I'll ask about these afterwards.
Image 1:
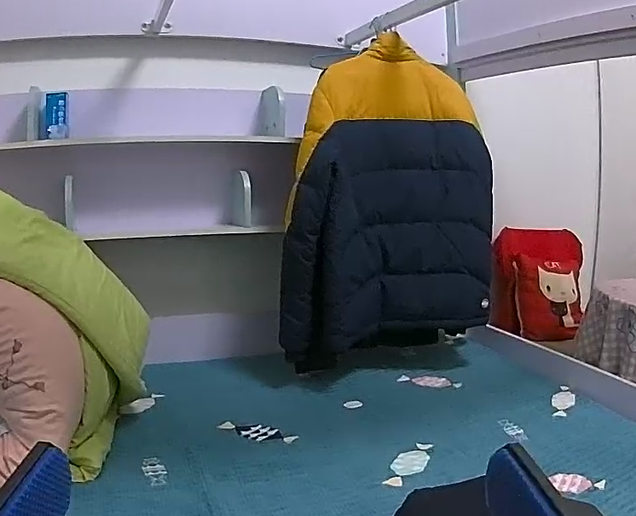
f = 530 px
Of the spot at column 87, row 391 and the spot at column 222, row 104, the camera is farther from the spot at column 222, row 104.
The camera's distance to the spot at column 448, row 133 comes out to 4.3 feet.
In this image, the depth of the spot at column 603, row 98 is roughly 6.8 feet.
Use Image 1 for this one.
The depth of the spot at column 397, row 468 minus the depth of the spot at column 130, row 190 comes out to -1.3 feet.
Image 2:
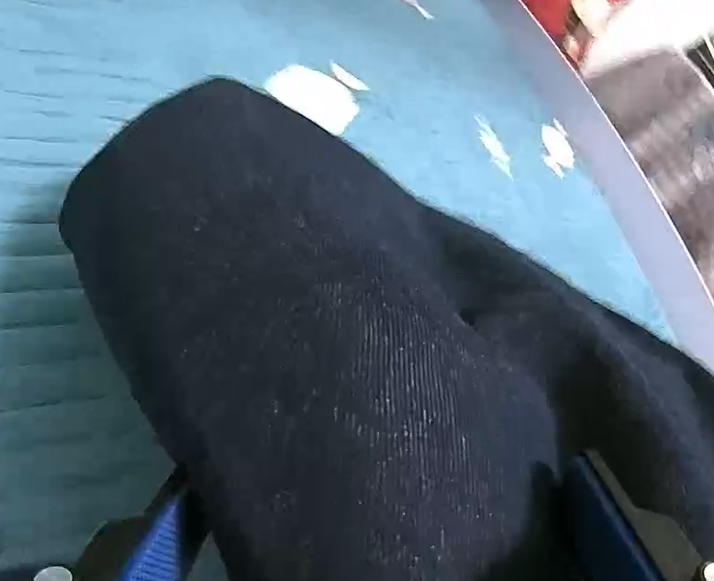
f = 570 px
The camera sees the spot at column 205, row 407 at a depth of 0.4 feet.
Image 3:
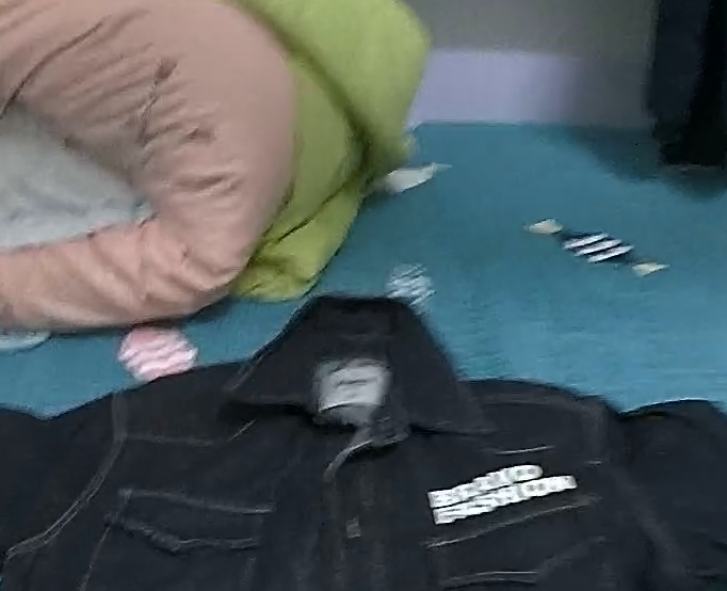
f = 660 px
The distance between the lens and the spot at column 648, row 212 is 3.0 feet.
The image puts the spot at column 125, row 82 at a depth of 2.0 feet.
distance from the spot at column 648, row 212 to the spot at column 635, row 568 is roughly 2.1 feet
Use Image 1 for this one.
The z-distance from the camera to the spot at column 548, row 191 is 6.5 feet.
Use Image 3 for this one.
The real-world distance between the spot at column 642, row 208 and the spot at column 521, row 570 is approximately 2.2 feet.
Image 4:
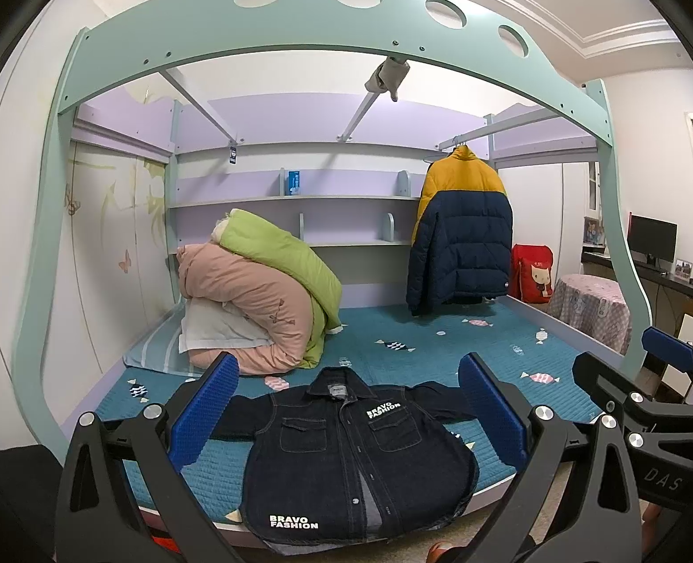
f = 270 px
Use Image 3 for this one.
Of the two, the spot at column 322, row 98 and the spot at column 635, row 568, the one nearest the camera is the spot at column 635, row 568.
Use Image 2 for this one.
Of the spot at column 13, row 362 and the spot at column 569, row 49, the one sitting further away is the spot at column 569, row 49.
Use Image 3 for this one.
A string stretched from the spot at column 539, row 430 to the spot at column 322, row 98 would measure 1.4 feet.
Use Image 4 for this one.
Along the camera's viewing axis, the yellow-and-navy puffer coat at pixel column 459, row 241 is 4.1 feet out.
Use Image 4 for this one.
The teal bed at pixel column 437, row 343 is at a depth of 3.8 feet.
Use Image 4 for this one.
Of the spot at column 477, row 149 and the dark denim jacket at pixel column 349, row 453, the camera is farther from the spot at column 477, row 149.
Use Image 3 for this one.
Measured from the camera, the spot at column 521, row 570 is 1.4 feet away.
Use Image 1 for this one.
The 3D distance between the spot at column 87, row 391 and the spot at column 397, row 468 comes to 2.0 feet.
